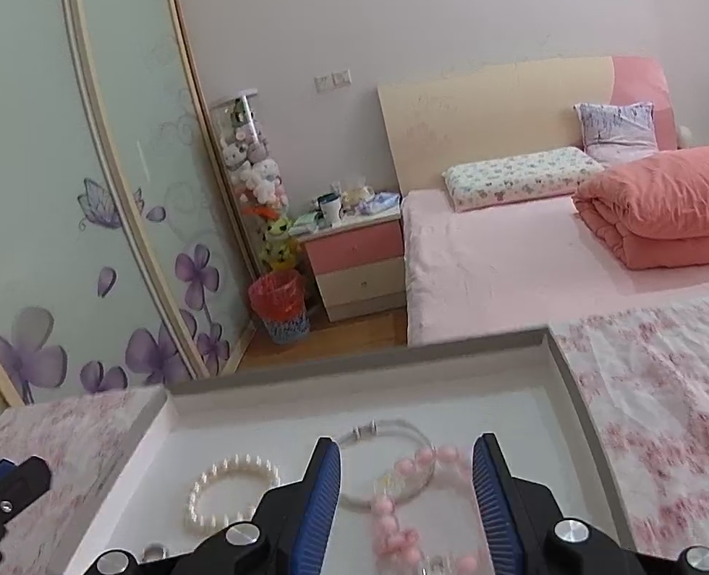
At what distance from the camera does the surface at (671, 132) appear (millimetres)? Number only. 1750
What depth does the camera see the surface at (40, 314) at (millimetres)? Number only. 1017
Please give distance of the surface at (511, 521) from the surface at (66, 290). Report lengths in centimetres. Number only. 139.4
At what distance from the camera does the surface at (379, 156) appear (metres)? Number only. 2.164
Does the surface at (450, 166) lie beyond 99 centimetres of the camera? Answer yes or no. yes
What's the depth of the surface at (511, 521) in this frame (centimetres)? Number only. 7.4
